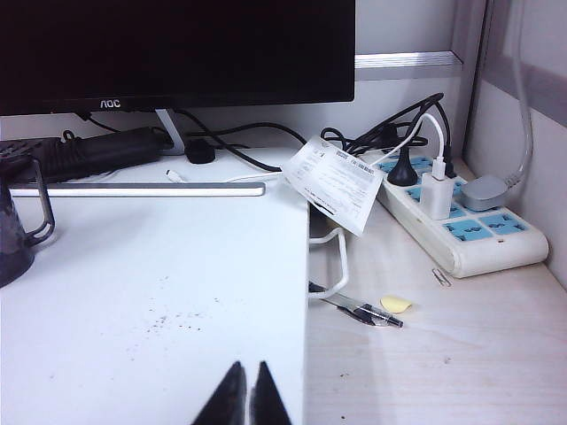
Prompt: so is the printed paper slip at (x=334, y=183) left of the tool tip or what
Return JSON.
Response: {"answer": false}

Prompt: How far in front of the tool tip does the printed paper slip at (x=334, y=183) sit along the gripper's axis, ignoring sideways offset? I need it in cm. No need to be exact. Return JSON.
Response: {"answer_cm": 33}

